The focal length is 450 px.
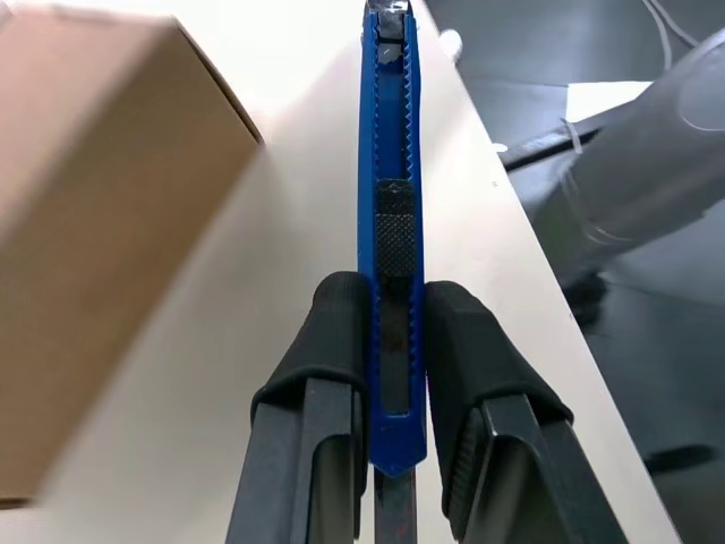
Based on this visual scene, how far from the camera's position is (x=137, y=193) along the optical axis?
0.508 ft

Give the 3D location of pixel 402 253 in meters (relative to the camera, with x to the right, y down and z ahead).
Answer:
(0.009, -0.005, 0.096)

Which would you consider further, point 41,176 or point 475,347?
point 41,176

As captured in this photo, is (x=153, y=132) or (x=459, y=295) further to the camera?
(x=153, y=132)

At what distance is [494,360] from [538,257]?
0.340 feet

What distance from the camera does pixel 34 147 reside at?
138 millimetres

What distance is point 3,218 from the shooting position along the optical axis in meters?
0.13

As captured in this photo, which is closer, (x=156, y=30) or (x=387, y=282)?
(x=387, y=282)

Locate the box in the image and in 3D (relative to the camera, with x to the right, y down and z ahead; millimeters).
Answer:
[91,228], at (-89, -15, 145)

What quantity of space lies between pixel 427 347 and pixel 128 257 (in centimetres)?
12.5

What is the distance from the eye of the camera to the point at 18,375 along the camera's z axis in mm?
145

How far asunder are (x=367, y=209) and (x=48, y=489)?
162 millimetres

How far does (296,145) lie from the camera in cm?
20.1

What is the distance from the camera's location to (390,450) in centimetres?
8.6

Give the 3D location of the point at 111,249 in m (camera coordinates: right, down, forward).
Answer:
(-0.087, -0.009, 0.154)

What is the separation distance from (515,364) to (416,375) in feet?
0.08

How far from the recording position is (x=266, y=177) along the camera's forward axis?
0.649ft

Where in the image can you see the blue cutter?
[390, 170]

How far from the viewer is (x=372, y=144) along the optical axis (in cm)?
10.9
